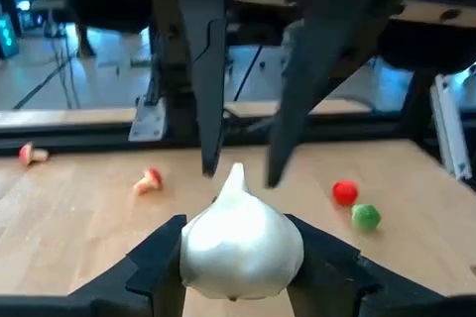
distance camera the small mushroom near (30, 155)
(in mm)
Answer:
Roughly 462 millimeters.
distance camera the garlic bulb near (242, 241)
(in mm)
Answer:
Roughly 76 millimeters.
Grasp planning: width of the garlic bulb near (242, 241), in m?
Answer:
Roughly 0.028 meters.
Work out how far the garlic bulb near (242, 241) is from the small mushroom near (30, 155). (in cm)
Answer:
Roughly 46.8 centimeters.
